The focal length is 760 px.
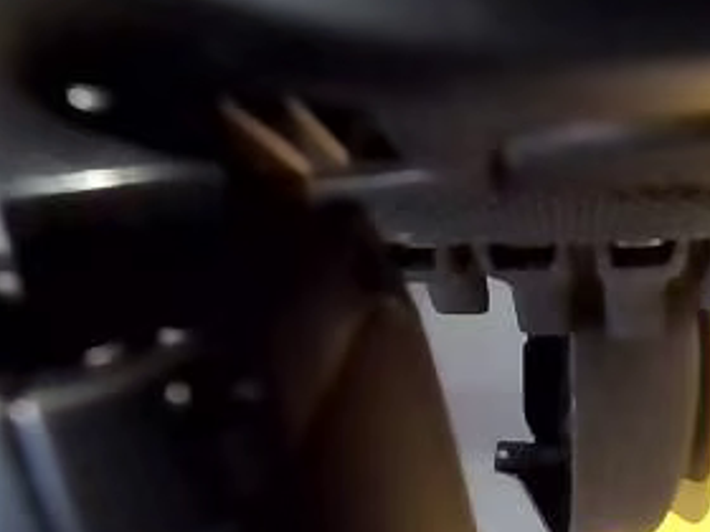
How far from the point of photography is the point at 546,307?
0.126m

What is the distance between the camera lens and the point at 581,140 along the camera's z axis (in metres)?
0.063

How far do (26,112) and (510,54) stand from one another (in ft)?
0.125

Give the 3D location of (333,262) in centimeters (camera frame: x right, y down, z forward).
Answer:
(-0.2, 0.0, 6.7)

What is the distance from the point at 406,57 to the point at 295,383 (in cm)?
2.5

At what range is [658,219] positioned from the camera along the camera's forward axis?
77 mm

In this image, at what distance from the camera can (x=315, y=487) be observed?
5.5 centimetres

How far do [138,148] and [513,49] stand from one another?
0.099 feet

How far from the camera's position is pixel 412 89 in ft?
0.201

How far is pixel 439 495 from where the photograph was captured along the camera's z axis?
7.2 centimetres

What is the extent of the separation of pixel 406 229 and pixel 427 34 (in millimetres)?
29

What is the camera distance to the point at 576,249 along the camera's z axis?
0.370ft

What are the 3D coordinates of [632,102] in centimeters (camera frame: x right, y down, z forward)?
(2.1, -1.2, 5.8)

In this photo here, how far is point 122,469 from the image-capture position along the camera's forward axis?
49 millimetres

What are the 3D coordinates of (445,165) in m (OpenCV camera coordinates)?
(0.008, -0.009, 0.070)

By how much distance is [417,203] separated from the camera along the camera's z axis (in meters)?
0.077

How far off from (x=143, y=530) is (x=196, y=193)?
2.6 centimetres
